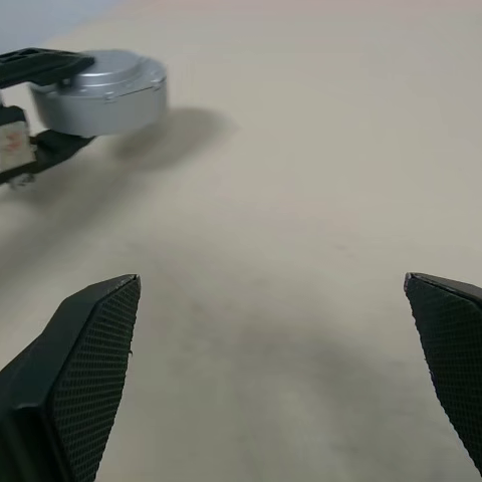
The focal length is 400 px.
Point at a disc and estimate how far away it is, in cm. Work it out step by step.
Position in the image: (105, 88)
Edges: (31, 96), (167, 89)
Size in pixels = sqrt((167 - 31)^2 + (96 - 89)^2) = 136 px
True size ≈ 9.3 cm
Depth = focal length * true size / size in pixels = 400 * 9.3 / 136 = 27.4 cm
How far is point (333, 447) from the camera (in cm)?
14.3
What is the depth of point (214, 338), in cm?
19.8
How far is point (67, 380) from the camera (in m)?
0.062
